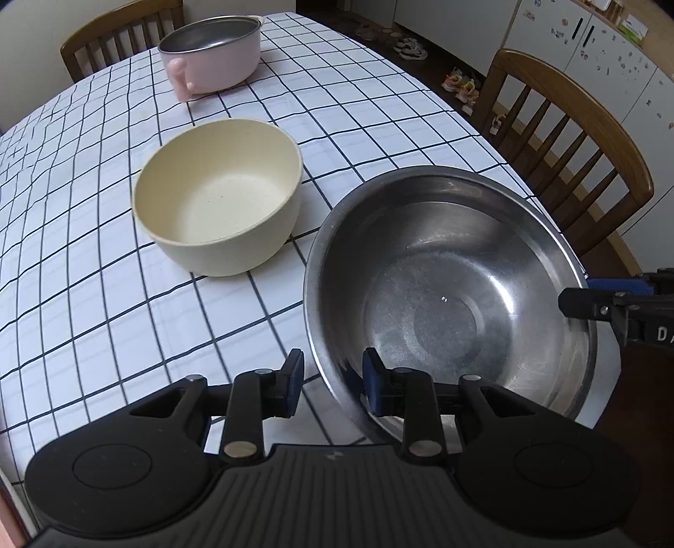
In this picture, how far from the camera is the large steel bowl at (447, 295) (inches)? 7.7
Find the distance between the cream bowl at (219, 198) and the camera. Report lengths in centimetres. 23.6
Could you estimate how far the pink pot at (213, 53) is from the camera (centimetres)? 24.3
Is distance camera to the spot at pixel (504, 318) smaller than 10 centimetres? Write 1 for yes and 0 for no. 0
